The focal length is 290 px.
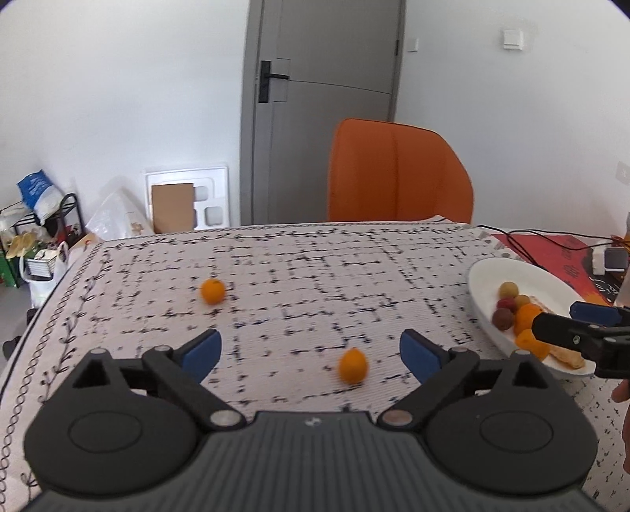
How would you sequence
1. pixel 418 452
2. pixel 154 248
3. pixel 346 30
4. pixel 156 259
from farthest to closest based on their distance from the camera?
1. pixel 346 30
2. pixel 154 248
3. pixel 156 259
4. pixel 418 452

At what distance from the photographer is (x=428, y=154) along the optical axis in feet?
2.466

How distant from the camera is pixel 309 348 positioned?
23.4cm

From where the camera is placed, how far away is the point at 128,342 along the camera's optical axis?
21.5 centimetres

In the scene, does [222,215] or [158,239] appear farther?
[222,215]

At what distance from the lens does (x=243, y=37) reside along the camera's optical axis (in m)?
1.134

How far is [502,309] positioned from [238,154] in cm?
148.7

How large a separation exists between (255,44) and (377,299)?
148.2 cm

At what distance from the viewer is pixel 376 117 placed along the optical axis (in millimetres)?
1547

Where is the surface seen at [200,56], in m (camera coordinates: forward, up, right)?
(1.130, 1.045, -0.570)

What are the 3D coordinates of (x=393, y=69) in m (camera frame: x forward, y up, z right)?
(1.405, 1.139, 0.473)

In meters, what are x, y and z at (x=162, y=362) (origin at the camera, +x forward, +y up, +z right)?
(0.081, -0.032, -0.048)

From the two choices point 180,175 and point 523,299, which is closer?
point 523,299

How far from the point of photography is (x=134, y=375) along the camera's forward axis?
0.262 feet

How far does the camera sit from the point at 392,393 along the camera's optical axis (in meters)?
0.204

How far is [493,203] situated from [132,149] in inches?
68.71

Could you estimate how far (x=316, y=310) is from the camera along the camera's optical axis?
0.910ft

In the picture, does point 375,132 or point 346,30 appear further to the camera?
point 346,30

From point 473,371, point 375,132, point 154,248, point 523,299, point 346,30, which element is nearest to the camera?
point 473,371

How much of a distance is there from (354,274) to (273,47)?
4.707ft

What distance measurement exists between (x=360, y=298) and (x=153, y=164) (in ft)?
4.927

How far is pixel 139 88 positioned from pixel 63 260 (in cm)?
96.0

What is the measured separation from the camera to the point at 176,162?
1.391m
